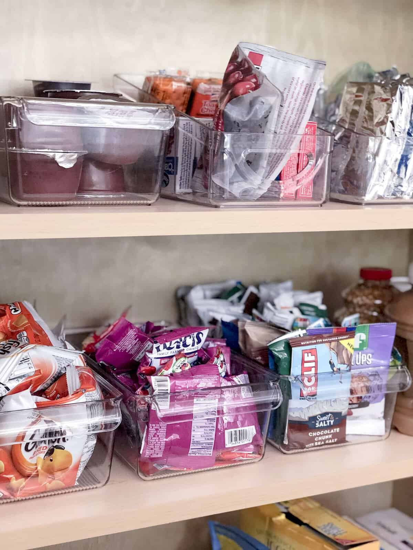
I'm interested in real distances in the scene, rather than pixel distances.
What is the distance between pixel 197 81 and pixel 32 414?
1.93 ft

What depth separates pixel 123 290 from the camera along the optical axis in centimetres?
122

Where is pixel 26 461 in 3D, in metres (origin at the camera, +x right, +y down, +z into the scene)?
(-0.23, 0.24, 0.80)

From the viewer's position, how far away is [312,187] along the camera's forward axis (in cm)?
94

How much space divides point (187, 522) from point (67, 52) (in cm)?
95

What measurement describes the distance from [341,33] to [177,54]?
1.19 feet

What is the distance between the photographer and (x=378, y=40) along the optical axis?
4.33 feet

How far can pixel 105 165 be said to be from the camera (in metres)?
0.83

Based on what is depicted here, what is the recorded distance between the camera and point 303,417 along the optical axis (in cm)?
98

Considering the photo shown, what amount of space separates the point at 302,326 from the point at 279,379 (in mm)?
209

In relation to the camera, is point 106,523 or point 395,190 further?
point 395,190

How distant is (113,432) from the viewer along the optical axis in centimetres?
87

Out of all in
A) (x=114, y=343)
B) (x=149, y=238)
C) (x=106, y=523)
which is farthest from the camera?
(x=149, y=238)

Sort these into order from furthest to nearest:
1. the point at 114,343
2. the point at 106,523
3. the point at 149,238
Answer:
the point at 149,238 > the point at 114,343 > the point at 106,523

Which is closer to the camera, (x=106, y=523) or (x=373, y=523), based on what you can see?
(x=106, y=523)

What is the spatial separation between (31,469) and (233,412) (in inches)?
11.5

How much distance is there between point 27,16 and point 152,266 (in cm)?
50

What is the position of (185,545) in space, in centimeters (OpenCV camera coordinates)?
(-4, 57, 131)

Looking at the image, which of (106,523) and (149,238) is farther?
(149,238)

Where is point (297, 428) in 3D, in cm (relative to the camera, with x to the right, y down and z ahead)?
(14, 24, 99)

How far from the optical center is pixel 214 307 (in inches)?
45.9

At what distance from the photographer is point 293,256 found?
4.42 ft

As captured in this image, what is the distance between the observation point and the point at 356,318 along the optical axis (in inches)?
46.1
